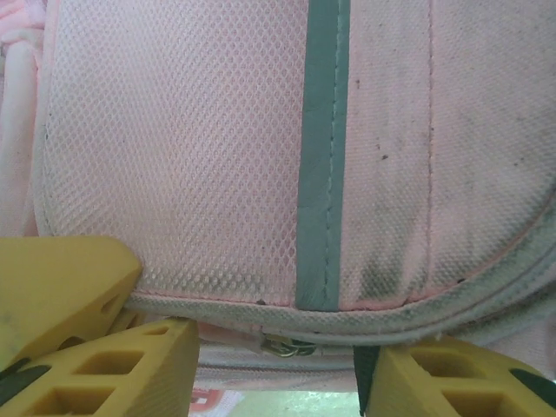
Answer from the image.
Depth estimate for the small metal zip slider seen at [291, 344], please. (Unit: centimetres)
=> 8.2 cm
